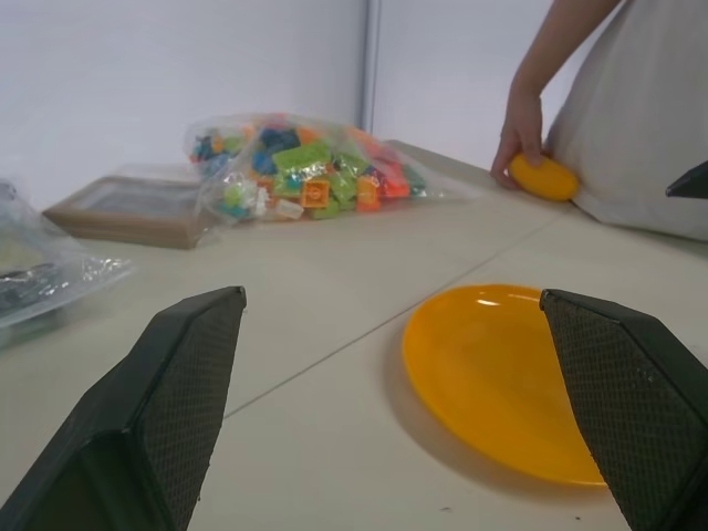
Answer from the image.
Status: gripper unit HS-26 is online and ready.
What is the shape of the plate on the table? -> The plate is round.
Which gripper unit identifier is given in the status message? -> The gripper unit identifier is HS-26.
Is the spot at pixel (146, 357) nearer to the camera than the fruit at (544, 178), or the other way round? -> spot at pixel (146, 357)
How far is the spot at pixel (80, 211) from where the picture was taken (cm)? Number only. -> 47.9
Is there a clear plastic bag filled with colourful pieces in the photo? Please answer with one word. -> Yes
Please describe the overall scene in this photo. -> The photo shows a pale tabletop viewed from between two dark gripper fingers, with a yellow-orange dish in front. Towards the back are transparent bags, one of them holding multicoloured pieces, and a flat brown object. On the right, a person in light clothing is holding a yellow object against the table.
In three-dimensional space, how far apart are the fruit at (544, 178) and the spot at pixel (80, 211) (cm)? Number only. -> 62.3
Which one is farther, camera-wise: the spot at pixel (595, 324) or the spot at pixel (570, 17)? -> spot at pixel (570, 17)
